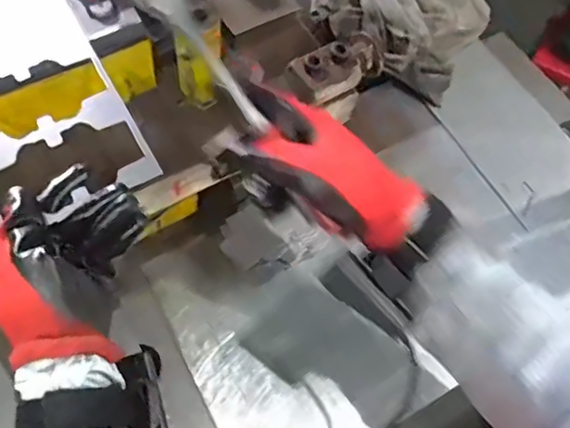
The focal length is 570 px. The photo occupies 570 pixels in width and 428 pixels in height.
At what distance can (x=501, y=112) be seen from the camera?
0.735m

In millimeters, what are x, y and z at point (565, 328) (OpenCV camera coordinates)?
(184, 75, 390)

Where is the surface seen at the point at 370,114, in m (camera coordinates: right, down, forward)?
(0.107, -0.127, 0.723)

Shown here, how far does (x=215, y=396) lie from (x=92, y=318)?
23.4 cm

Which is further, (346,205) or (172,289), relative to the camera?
(172,289)

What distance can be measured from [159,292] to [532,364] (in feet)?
1.159

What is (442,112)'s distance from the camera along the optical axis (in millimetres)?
724

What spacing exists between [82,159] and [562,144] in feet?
1.897

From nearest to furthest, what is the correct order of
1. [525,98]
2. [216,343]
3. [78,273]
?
1. [78,273]
2. [216,343]
3. [525,98]

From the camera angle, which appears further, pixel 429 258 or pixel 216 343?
pixel 216 343

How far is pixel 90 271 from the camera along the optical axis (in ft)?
1.269

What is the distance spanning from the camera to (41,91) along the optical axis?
18.95 inches

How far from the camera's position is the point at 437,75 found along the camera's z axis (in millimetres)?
721

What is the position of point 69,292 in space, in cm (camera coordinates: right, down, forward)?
(-13.5, 4.9, 35.4)

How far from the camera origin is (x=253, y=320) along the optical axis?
63.1 centimetres

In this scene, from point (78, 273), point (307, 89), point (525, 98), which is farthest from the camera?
point (525, 98)

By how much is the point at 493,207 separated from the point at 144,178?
0.448 metres

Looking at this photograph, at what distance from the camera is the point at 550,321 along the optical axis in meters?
0.390

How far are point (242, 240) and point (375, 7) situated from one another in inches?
14.77

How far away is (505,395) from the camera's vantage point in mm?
392

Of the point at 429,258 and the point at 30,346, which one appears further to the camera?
the point at 429,258

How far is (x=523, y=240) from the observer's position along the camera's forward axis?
0.667 m

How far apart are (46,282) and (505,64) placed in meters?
0.686
